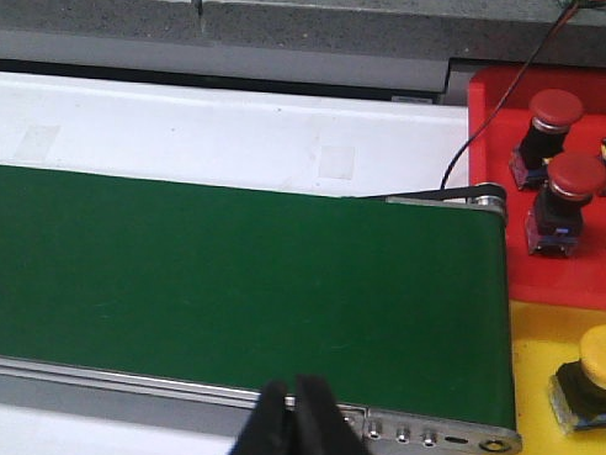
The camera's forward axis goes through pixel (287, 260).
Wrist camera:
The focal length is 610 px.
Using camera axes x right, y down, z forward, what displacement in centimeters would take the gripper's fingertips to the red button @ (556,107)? (19.2, -14.3, 32.8)
